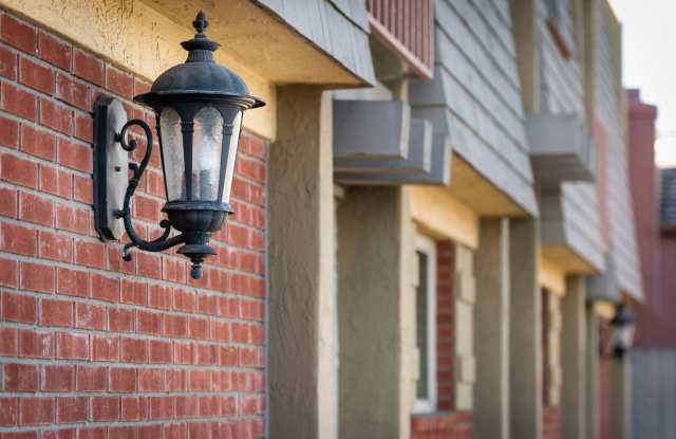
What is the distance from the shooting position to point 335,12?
7.50 metres

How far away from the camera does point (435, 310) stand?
535 inches

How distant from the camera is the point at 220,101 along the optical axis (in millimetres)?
5720

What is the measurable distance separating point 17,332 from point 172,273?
163cm

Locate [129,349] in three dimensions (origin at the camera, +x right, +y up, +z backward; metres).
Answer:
(-0.60, -0.38, -6.25)

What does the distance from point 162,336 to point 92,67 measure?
1.01 m

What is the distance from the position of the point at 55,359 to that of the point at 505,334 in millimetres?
9341

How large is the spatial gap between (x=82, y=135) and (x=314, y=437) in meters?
2.44

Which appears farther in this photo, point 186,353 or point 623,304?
point 623,304

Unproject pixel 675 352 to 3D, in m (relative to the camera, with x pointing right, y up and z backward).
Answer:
(5.24, -2.07, -33.64)

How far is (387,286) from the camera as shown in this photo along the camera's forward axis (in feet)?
33.6

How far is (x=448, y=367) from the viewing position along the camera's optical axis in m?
13.6

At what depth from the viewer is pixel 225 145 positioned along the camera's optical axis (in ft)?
19.0

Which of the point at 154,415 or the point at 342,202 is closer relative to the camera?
the point at 154,415

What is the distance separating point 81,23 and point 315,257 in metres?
2.40

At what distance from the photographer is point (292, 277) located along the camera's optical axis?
806 cm

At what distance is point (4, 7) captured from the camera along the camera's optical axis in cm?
524

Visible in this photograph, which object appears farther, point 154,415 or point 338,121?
point 338,121

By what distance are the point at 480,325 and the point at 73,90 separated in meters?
9.08

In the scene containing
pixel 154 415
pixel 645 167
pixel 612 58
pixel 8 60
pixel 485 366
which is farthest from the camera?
pixel 645 167

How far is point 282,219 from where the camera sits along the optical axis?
8.11 meters

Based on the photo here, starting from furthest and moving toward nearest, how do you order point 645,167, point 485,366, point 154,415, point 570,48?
1. point 645,167
2. point 570,48
3. point 485,366
4. point 154,415

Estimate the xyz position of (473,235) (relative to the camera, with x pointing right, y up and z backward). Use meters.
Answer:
(0.92, -0.11, -14.61)
